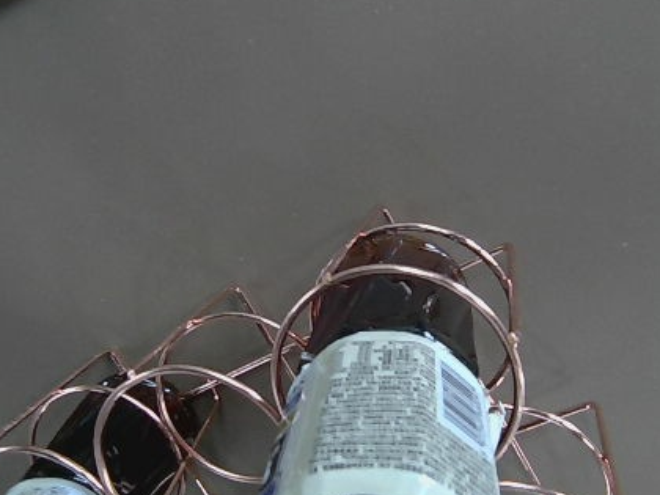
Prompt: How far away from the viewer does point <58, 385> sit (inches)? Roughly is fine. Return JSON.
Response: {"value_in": 16}

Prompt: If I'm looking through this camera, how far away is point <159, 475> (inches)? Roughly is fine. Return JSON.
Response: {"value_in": 14}

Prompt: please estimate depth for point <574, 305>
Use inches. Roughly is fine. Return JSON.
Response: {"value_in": 14}

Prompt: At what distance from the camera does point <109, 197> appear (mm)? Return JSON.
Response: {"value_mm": 380}

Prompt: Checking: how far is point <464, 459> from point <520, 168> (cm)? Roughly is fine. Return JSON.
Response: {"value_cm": 18}

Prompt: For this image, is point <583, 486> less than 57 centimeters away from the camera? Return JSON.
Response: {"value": true}

